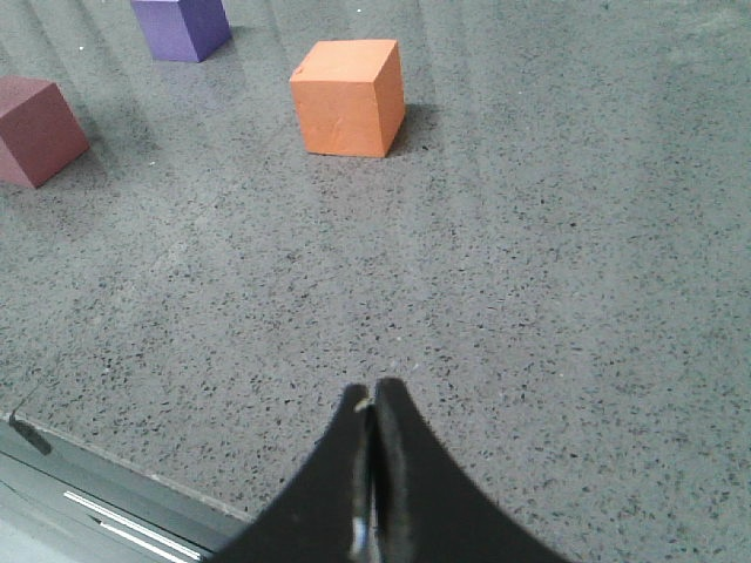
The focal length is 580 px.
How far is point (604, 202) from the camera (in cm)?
34.8
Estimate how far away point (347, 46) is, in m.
0.414
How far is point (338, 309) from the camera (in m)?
0.318
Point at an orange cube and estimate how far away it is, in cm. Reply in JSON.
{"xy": [347, 90], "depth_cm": 38.4}
